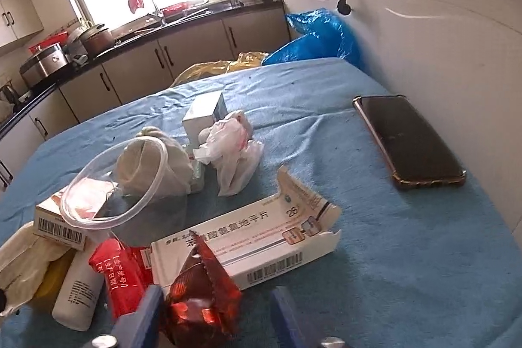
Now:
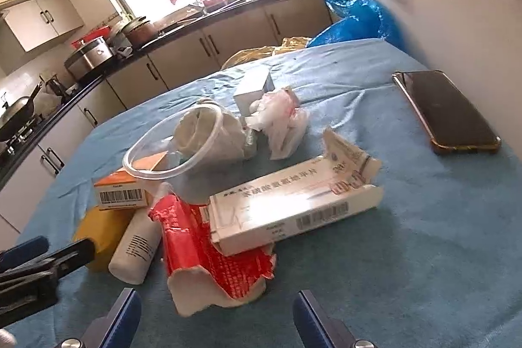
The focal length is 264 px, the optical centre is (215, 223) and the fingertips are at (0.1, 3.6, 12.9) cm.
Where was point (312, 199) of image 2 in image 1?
[264, 250]
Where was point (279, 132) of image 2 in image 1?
[229, 166]
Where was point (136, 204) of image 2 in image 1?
[74, 246]
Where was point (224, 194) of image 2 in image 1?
[167, 241]
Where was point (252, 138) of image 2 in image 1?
[200, 170]
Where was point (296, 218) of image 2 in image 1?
[247, 274]
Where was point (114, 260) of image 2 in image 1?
[57, 306]
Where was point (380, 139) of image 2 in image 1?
[338, 173]
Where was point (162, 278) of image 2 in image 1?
[107, 325]
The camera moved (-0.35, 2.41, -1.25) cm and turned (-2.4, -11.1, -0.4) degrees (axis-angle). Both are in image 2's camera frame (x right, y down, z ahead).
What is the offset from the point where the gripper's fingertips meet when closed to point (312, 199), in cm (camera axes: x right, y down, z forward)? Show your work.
Match in image 1: (264, 250)
Lens distortion: small
Corrected for the turn = (264, 250) rotated by (2.4, 11.1, 0.4) degrees = (319, 241)
Parallax in y = 241 - 199 = 42 px
Pixels from centre = 241 - 223 = 18 px
Depth = (focal length * move down - pixels from centre * move ahead) / parallax = (264 * 2.41 - 18 * (-1.25)) / 42 = (636.24 - (-22.5)) / 42 = 658.74 / 42 = 15.7 cm
Right of the camera ≈ 6.1 cm
Down from the camera ≈ -1.5 cm
Offset = (right, down, depth) - fingertips = (6.1, -1.5, 15.7) - (0.1, 3.6, 12.9) = (6.0, -5.1, 2.8) cm
Between the fingers? no
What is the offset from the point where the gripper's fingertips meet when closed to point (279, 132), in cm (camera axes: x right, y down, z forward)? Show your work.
Match in image 1: (229, 166)
Lens distortion: too large to triangulate
Estimated depth ≈ 21.1 cm
Right of the camera ≈ 5.4 cm
Down from the camera ≈ -7.7 cm
Offset = (right, down, depth) - fingertips = (5.4, -7.7, 21.1) - (0.1, 3.6, 12.9) = (5.3, -11.3, 8.2) cm
Between the fingers? no
